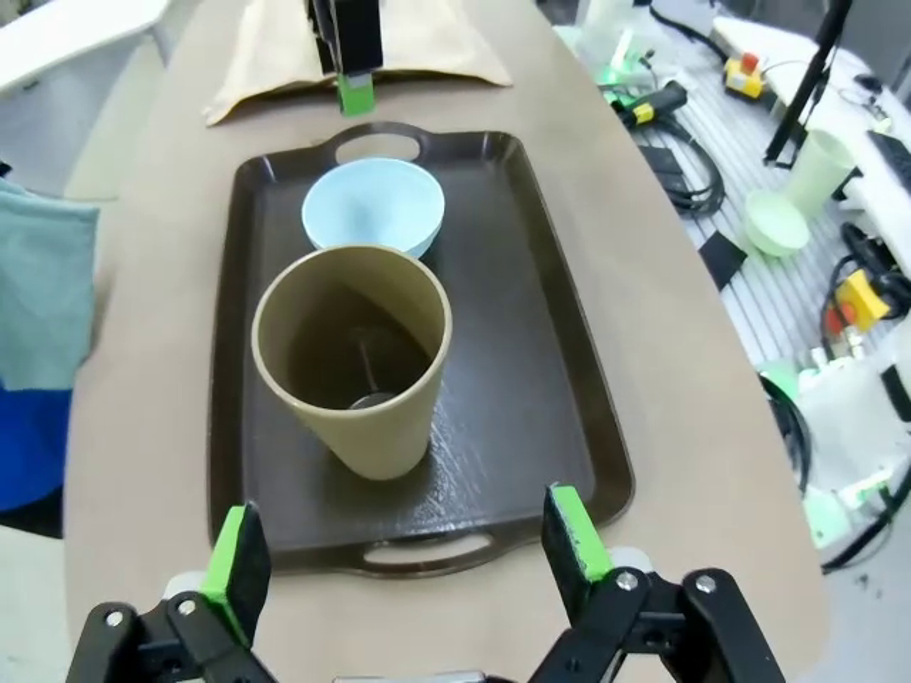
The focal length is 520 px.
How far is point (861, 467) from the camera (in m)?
0.413
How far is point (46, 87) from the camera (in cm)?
219.1
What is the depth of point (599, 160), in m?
0.520
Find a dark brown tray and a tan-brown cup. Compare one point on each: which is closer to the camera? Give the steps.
Dark brown tray: pixel (523, 420), depth ~ 37.1 cm
Tan-brown cup: pixel (352, 326), depth ~ 30.0 cm
Compare the depths: 30.0 < 37.1
Answer: tan-brown cup
